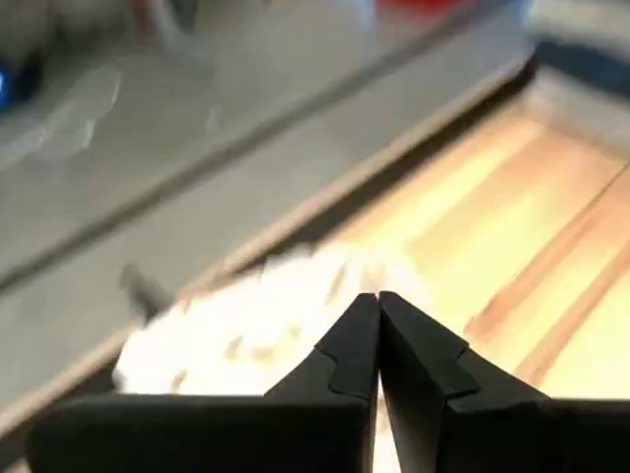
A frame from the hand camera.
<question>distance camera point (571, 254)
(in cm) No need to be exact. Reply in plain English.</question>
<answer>It's roughly 35cm from the lens.</answer>
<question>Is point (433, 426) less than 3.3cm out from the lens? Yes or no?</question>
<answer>no</answer>
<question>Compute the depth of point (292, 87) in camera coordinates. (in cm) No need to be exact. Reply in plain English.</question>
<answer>It's about 186cm away.</answer>
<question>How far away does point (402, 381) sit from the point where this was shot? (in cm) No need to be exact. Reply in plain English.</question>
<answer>Maybe 8cm.</answer>
